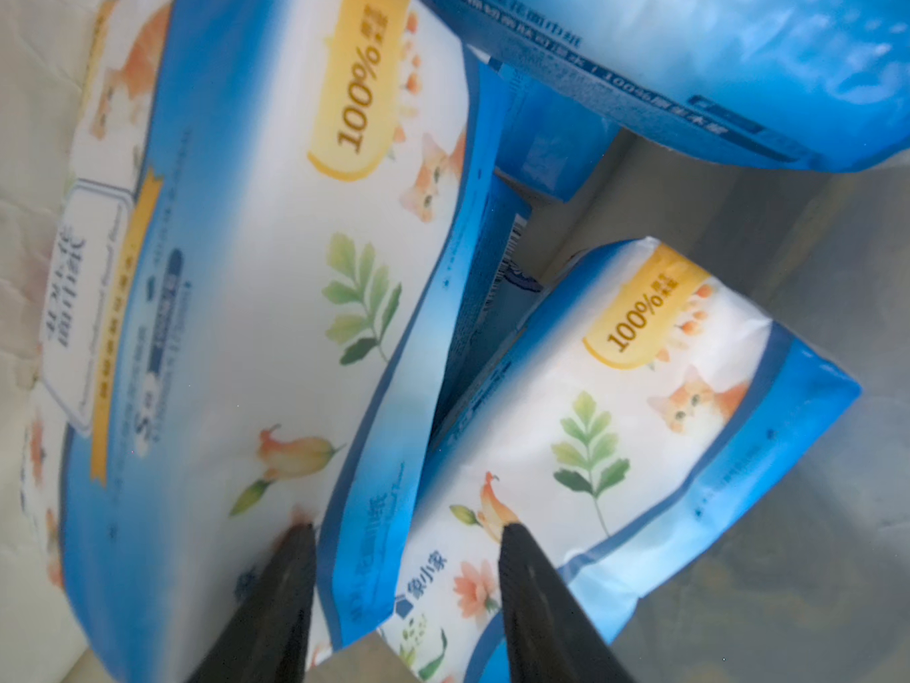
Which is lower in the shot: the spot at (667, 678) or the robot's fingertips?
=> the spot at (667, 678)
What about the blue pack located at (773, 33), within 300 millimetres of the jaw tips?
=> yes
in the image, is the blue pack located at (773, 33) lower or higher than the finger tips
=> higher
